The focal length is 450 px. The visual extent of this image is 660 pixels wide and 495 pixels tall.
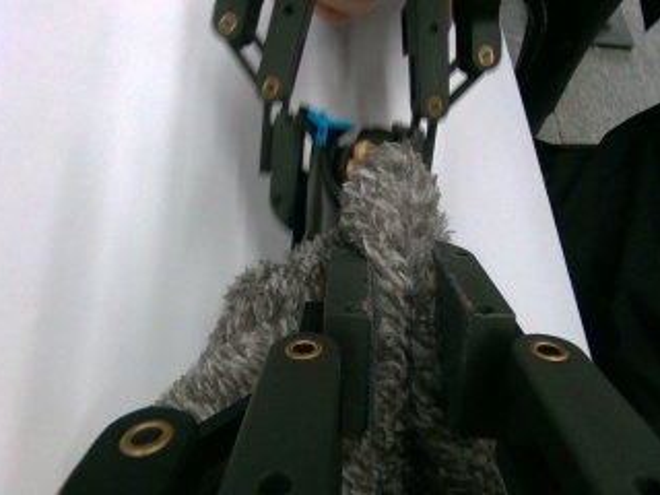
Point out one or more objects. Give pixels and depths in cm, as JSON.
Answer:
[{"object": "car", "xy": [328, 128], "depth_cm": 15.5}]

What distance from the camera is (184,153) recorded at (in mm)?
207

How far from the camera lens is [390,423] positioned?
0.271ft

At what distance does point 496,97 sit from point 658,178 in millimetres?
169

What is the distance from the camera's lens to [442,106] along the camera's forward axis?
14.4 cm

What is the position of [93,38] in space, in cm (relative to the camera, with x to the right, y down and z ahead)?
(-11.5, -10.3, 22.6)

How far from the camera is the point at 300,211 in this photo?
159mm

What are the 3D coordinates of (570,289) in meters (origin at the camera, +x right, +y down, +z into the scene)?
(0.109, 0.019, 0.196)

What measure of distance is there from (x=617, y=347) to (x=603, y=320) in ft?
0.058

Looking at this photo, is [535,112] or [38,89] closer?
[38,89]

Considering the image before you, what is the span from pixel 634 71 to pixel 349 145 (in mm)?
1356

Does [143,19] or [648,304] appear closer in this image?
[143,19]

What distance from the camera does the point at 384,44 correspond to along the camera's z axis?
0.240m

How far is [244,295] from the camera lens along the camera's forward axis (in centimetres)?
11.1

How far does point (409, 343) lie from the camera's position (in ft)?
0.282

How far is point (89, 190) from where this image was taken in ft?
0.645

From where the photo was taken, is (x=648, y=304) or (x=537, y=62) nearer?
(x=648, y=304)

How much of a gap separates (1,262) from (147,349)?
6.8cm
